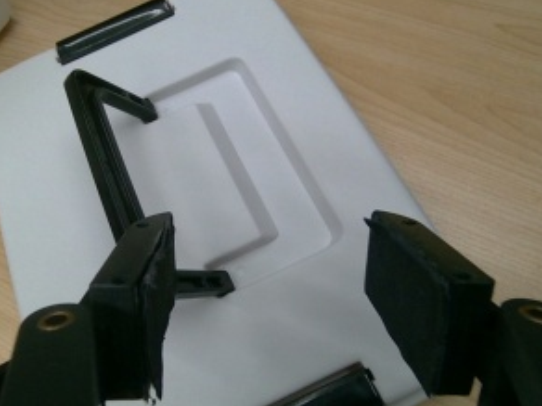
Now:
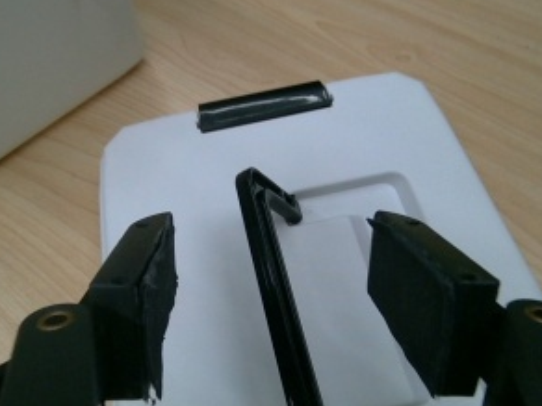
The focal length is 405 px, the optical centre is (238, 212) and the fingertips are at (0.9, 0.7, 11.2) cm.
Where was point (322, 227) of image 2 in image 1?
[173, 119]
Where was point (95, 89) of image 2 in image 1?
out of view
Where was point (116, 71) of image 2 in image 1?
out of view
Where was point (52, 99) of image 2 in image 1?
out of view
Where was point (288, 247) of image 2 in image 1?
[143, 143]
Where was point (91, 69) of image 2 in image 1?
out of view
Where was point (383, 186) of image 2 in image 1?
[229, 74]
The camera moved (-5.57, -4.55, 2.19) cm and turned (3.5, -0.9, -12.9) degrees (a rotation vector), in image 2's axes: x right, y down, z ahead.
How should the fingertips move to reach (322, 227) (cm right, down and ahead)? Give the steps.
Match in image 1: (173, 119)
Lens distortion: small
Without the rotation = (173, 119) rotated by (-3.5, 0.9, 12.9) degrees = (200, 133)
Disparity in x = 200 − 322 = -122 px
Pixels from centre = 200 − 238 = -38 px
Depth = (focal length × move right − pixels from centre × move ahead) / disparity = (405 × (-5.57) − (-38) × 2.19) / (-122) = (-2255.85 − (-83.22)) / (-122) = -2172.63 / (-122) = 17.8 cm
Right of the camera = (x − centre x) × depth / focal length = (322 − 238) × 17.8 / 405 = 3.7 cm
Down from the camera = (y − centre y) × depth / focal length = (227 − 212) × 17.8 / 405 = 0.7 cm
Offset = (right, down, depth) − fingertips = (3.7, 0.7, 17.8) − (0.9, 0.7, 11.2) = (2.8, 0.0, 6.6) cm
Between the fingers? no
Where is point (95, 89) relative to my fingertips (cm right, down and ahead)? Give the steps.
Match in image 1: out of view, so can't triangulate
Estimated depth ≈ 24.3 cm
Right of the camera = (x − centre x) × depth / focal length = (95 − 238) × 24.3 / 405 = -8.6 cm
Down from the camera = (y − centre y) × depth / focal length = (89 − 212) × 24.3 / 405 = -7.4 cm
Offset = (right, down, depth) − fingertips = (-8.6, -7.4, 24.3) − (0.9, 0.7, 11.2) = (-9.5, -8.1, 13.1) cm
Between the fingers? no
